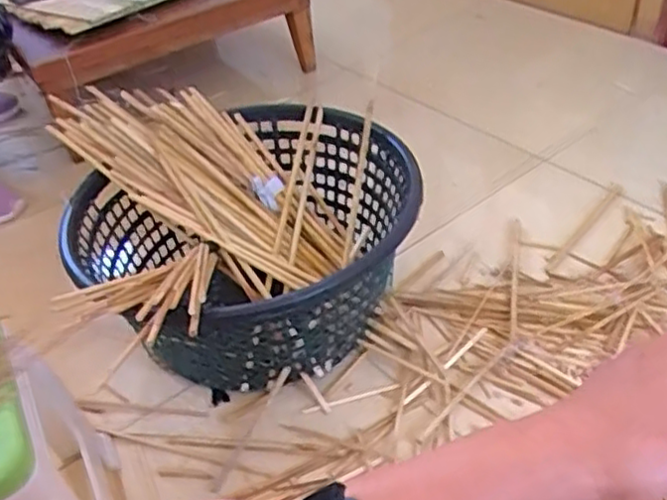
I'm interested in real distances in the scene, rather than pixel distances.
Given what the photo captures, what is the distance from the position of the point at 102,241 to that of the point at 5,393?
481 millimetres

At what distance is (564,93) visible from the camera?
1.651 m

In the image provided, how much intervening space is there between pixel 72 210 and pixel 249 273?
27.4cm

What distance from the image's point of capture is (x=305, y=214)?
1.115m

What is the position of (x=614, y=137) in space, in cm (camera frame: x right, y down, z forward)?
(57.6, -23.1, 140.7)

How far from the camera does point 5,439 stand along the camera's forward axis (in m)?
0.575

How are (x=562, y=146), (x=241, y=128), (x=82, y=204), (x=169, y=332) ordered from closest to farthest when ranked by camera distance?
(x=169, y=332) < (x=82, y=204) < (x=241, y=128) < (x=562, y=146)

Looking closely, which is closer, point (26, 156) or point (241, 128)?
point (241, 128)

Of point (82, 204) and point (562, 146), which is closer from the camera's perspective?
point (82, 204)

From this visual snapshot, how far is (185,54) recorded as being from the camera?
1.576 meters

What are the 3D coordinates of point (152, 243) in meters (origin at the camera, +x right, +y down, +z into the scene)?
(-0.310, -0.011, 1.175)

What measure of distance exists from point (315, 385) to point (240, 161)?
412 millimetres

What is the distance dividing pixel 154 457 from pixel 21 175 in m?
0.943

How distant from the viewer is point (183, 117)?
3.711 ft

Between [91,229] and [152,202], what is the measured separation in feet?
0.331

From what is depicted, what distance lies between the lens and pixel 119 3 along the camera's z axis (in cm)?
148.9

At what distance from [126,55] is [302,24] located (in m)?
0.432

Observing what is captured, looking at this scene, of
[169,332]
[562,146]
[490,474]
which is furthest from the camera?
[562,146]

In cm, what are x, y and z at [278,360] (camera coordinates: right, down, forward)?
(-7.5, 15.0, 93.2)

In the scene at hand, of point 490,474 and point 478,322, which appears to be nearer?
point 490,474

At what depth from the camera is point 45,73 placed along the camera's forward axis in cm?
153.7

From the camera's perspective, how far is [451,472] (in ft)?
0.911

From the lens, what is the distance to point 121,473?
3.035ft
